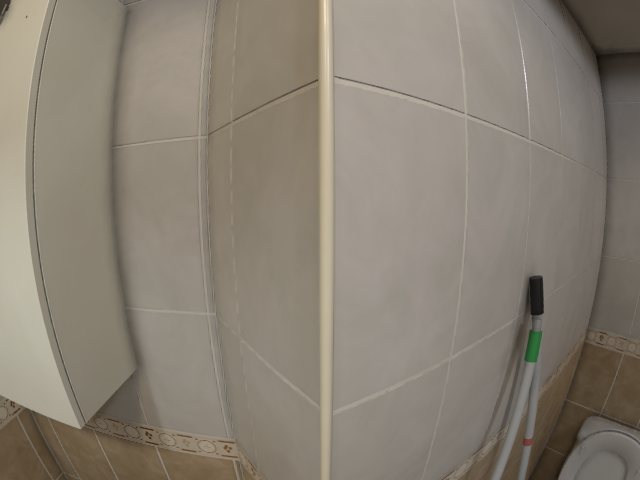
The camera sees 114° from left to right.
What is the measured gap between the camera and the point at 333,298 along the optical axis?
261 millimetres

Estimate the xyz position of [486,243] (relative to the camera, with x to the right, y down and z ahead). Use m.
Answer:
(0.217, 0.005, 0.382)

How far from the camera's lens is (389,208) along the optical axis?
0.283 metres

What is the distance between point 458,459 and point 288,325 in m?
0.472

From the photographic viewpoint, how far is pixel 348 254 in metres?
0.266

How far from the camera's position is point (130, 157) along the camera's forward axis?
1.605 ft

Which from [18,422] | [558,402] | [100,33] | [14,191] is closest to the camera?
[14,191]

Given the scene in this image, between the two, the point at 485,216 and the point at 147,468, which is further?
the point at 147,468

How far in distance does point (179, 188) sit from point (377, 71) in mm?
380

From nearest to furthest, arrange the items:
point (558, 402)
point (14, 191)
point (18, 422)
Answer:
point (14, 191) → point (18, 422) → point (558, 402)

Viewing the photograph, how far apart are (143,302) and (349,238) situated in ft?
1.505

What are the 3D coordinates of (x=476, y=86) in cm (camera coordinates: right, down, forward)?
(19.4, -19.1, 33.7)

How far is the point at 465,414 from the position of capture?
17.39 inches

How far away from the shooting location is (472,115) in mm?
336

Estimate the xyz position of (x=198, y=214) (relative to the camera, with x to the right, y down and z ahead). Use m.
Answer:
(-0.201, -0.042, 0.506)

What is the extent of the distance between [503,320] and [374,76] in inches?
16.34

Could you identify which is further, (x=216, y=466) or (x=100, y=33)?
(x=216, y=466)

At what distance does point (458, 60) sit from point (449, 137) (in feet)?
0.339

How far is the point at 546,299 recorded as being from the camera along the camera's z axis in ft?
1.847

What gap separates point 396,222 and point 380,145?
0.071 meters

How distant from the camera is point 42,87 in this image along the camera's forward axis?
11.29 inches

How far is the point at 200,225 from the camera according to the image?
510 millimetres

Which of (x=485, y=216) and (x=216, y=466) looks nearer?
(x=485, y=216)
